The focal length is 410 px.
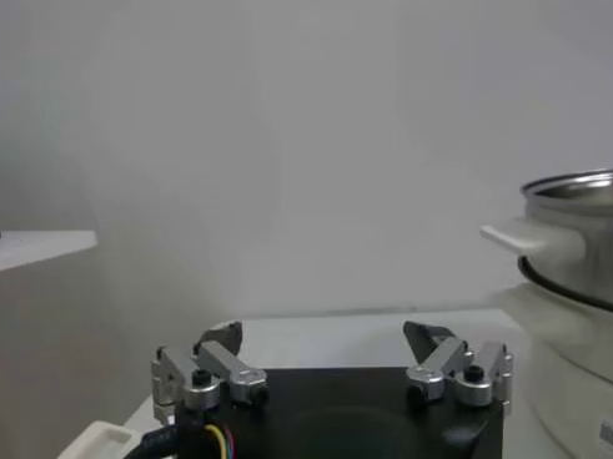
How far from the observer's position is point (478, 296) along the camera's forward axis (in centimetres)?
67.4

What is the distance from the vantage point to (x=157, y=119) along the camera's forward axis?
722 millimetres

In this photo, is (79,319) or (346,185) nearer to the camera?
(346,185)

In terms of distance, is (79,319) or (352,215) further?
(79,319)

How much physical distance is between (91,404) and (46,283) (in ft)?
0.911

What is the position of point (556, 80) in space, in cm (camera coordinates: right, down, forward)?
(36.3, -21.6, 60.3)

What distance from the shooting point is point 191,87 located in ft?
2.300

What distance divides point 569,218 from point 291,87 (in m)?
0.490

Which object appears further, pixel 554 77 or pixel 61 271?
pixel 61 271

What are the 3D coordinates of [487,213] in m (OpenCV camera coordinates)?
(0.285, -0.024, 0.652)

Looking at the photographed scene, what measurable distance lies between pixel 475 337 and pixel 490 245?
16.1 centimetres

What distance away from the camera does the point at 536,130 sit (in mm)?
620

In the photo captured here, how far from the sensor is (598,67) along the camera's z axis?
23.27 inches

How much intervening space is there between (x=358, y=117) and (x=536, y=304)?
16.93 inches

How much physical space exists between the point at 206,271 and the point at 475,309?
1.540ft

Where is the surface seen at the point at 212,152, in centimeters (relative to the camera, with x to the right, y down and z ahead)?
(-16.3, -13.3, 71.4)

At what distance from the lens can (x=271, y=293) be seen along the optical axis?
74.1cm

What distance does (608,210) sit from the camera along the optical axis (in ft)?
0.850

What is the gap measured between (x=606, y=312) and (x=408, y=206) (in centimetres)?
41.8

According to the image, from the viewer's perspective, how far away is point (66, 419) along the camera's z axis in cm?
88.8

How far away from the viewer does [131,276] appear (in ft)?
2.589
